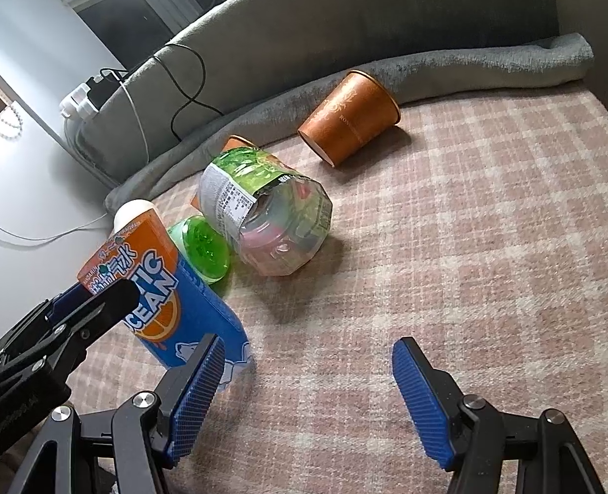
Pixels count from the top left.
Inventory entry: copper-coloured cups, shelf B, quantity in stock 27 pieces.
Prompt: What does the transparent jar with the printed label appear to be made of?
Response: Clear plastic

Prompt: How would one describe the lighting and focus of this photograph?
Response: The scene is adequately lit with soft shadows, and the main objects are reasonably clear.

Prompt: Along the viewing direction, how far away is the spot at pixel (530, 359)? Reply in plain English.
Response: Close to 4.9 inches.

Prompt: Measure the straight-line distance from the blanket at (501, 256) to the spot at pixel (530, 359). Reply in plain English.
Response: 2.8 inches or so.

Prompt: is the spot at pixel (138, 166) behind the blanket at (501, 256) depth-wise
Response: Yes.

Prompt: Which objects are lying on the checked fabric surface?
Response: Copper-coloured cups, a labelled jar, a green round object and a blue and orange drink container

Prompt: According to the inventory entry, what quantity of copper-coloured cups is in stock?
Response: 27 pieces

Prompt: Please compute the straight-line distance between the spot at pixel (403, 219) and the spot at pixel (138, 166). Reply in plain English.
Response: I get 21.0 inches.

